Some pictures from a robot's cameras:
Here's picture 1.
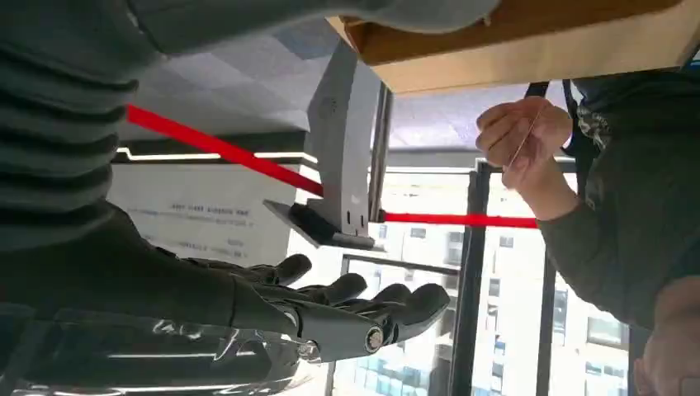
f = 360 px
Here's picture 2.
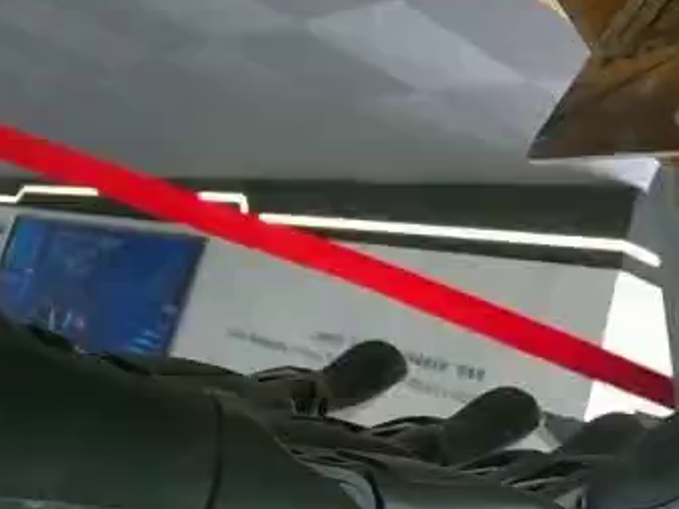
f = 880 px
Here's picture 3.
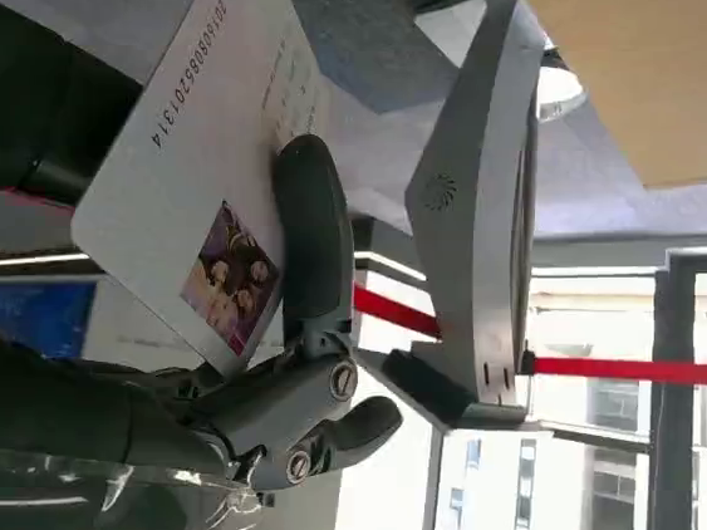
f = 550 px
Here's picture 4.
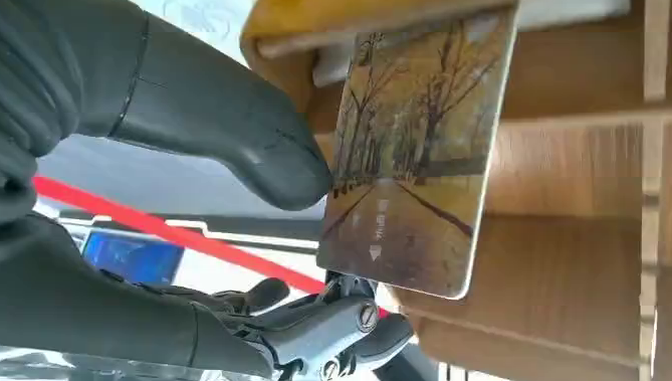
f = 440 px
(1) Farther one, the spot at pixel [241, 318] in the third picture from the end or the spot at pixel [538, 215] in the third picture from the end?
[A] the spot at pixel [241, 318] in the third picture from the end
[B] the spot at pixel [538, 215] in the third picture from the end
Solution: A
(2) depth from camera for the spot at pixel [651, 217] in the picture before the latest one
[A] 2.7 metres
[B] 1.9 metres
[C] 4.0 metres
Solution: A
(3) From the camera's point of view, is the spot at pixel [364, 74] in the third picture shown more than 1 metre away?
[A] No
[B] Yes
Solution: B
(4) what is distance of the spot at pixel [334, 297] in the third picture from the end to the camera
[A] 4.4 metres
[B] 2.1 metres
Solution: A
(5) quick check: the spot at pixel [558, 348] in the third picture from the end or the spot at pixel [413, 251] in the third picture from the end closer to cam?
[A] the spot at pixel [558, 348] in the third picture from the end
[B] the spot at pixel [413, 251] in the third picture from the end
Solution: A
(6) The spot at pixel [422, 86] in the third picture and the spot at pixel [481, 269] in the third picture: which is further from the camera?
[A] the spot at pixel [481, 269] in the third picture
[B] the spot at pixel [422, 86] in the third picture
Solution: B
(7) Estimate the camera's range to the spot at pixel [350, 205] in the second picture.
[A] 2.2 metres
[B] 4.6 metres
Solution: B
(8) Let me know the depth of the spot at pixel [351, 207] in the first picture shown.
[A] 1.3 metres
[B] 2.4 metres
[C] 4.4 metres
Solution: A
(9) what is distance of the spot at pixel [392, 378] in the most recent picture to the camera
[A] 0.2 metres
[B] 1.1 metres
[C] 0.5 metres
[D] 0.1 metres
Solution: B
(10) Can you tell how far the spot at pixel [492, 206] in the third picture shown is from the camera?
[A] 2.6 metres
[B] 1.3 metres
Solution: B
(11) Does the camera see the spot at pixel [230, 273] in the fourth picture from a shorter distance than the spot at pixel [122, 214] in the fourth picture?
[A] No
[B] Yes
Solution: A
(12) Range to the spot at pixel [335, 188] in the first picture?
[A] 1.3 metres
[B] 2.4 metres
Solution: A
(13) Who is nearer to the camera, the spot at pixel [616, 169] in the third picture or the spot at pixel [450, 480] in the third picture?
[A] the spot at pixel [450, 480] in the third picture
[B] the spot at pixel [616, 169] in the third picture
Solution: B
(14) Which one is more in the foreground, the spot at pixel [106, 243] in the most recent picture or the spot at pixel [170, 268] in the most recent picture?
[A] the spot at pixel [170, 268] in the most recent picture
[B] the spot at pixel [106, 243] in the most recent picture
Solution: A
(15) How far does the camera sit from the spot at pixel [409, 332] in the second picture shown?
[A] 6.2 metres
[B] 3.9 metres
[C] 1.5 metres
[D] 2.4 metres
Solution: B
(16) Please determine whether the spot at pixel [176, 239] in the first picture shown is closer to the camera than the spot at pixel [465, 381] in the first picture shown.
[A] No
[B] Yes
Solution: A
